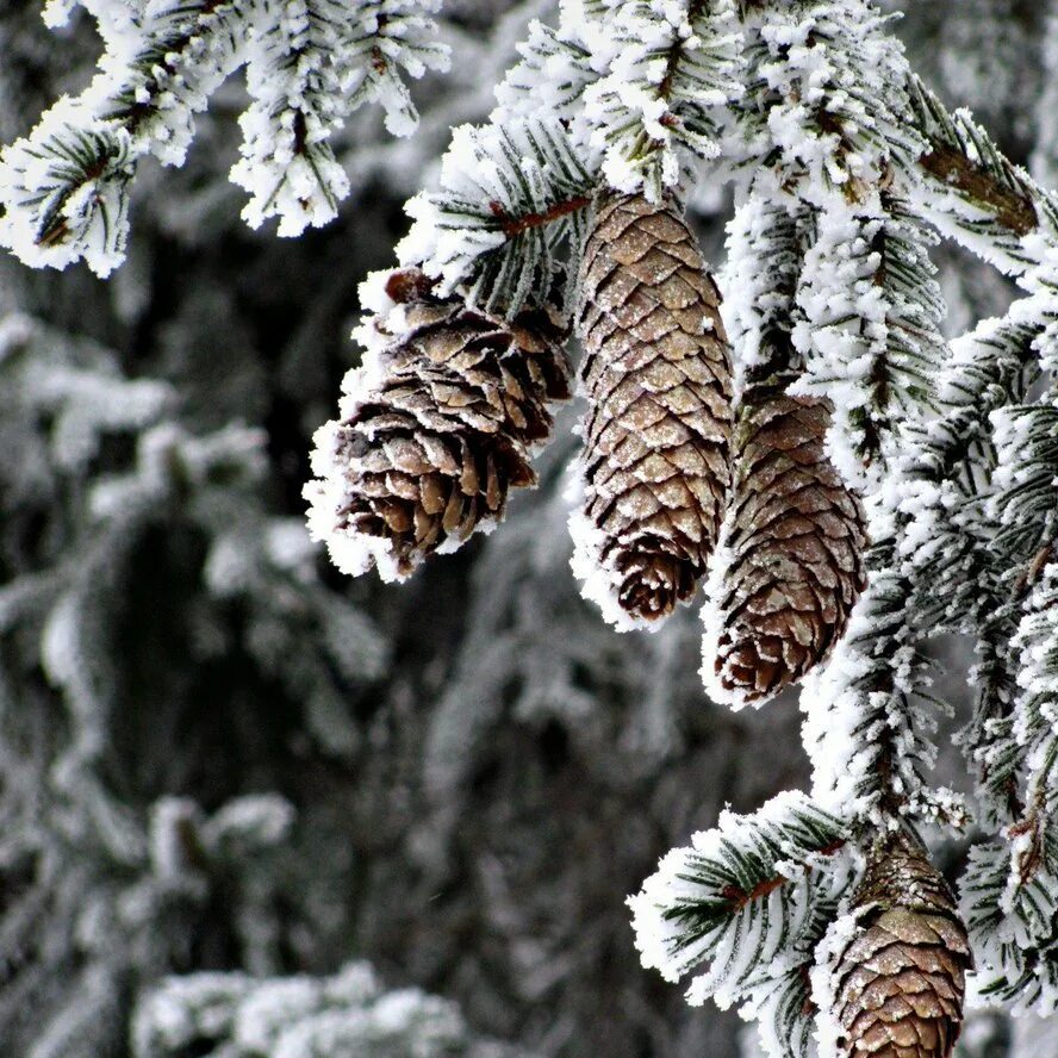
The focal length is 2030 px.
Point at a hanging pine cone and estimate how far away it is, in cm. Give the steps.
Location: (651, 408)
Edge pixels: (646, 201), (655, 617)
Size in the image = √((655 - 646)² + (617 - 201)²) = 416 px
Physical size ≈ 11.0 cm
Distance = focal length · physical size / size in the image = 2030 · 11.0 / 416 = 53.7 cm
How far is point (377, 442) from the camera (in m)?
0.552
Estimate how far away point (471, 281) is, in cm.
57.5
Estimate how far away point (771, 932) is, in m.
0.579
